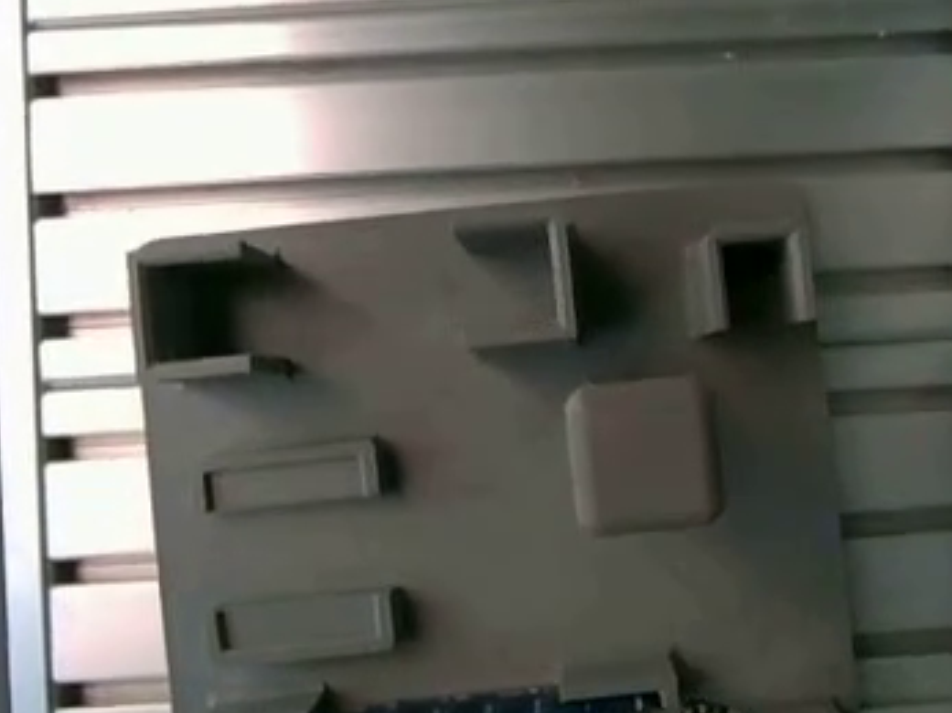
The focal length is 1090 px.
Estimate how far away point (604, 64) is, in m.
0.360
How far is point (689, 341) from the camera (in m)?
0.351
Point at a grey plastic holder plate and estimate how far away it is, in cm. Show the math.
Position in the image: (497, 456)
Edges: (161, 565), (836, 499)
Apparent span = √((836 − 161)² + (565 − 499)²) = 678 px
Real span ≈ 21.6 cm
Distance from the camera = focal length × real span ÷ apparent span = 1090 × 21.6 ÷ 678 = 34.7 cm
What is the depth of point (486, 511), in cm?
34.6
